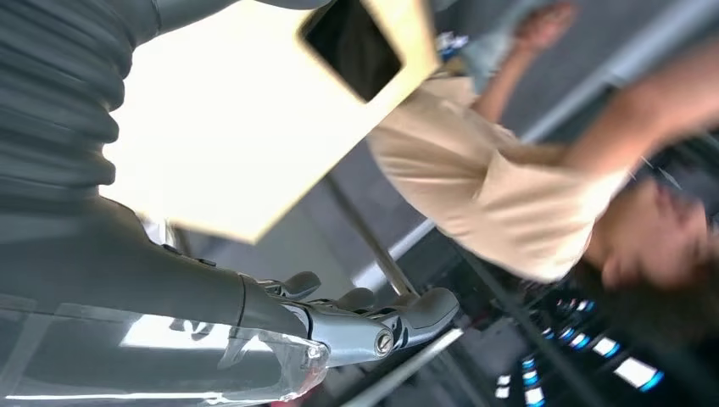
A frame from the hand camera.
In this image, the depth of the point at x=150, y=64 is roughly 31.1 cm.
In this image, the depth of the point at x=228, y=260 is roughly 193.9 cm.
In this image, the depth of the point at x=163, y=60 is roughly 31.4 cm.
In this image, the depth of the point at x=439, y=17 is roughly 44.7 cm.
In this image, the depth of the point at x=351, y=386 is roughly 88.8 cm.
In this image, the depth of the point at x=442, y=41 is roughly 48.3 cm.
